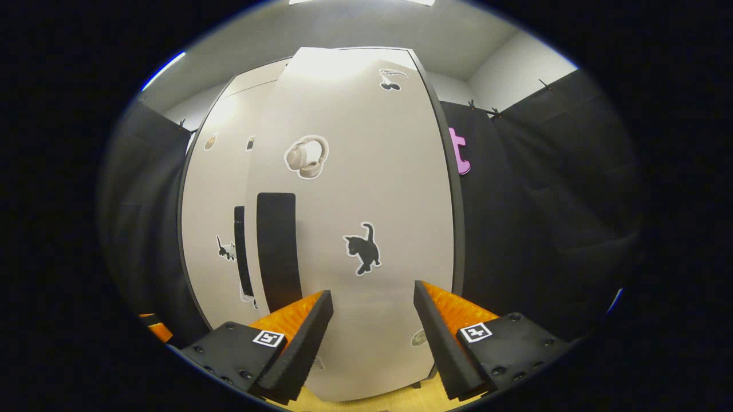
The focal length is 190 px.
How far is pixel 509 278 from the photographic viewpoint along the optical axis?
689mm

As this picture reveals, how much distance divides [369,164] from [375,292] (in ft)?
0.574

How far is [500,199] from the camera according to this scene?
2.434 feet

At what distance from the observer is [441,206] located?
229 mm

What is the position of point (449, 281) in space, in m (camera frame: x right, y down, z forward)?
(0.115, 0.112, 0.218)

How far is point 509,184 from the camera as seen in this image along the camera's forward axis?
0.742 m

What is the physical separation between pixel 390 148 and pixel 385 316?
247 millimetres

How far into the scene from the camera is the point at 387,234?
21.0cm

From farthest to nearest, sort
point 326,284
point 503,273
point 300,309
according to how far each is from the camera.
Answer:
point 503,273 → point 326,284 → point 300,309

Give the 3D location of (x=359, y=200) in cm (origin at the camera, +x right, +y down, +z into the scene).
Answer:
(-0.8, -1.3, 20.7)

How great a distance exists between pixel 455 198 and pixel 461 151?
2.377 ft

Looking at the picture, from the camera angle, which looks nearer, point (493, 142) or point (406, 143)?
point (406, 143)

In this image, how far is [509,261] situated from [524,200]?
1.212 ft

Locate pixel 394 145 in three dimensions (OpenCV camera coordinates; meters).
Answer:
(0.037, -0.098, 0.226)

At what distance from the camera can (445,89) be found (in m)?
1.341

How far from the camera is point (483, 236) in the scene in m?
0.734

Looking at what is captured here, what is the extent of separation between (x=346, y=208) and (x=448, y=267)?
0.163 m

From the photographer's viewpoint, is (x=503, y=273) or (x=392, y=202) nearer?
(x=392, y=202)

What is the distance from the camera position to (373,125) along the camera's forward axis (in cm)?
22.4

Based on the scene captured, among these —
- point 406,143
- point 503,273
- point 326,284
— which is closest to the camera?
point 326,284

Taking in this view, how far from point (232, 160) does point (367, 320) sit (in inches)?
13.90

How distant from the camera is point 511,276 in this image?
2.258 feet
